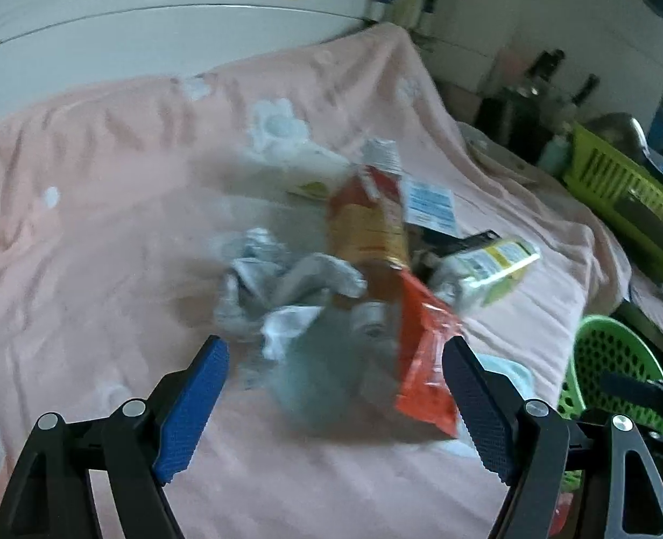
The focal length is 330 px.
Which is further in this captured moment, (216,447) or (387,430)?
(387,430)

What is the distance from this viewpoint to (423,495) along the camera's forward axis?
17.7 centimetres

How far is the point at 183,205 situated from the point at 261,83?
210mm

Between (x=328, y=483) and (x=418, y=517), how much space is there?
0.211ft

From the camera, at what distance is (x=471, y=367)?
93 mm

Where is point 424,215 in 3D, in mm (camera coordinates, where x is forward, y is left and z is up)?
(345, -100, 57)

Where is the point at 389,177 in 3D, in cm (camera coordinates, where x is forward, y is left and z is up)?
(34.7, -6.3, 9.9)

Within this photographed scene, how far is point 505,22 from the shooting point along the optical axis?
1.886 feet

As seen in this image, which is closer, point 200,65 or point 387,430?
point 387,430

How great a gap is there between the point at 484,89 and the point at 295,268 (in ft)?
2.565

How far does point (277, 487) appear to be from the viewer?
170mm

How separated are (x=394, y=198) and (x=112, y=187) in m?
0.315

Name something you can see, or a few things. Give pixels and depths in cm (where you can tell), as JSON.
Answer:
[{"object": "pink cloth", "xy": [91, 239], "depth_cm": 27.9}, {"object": "green dish rack", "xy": [624, 186]}, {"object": "green mesh bin", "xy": [608, 363]}, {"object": "white fridge", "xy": [118, 13], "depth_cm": 22.3}, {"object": "orange-red pouch", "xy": [427, 358], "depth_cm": 19.6}, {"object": "yellow-green drink carton", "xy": [489, 266], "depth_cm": 27.9}]

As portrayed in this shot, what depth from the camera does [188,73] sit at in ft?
1.134

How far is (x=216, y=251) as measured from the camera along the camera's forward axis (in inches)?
12.14

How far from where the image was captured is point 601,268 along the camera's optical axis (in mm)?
425

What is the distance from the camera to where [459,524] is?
0.529 feet

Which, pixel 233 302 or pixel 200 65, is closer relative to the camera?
pixel 233 302
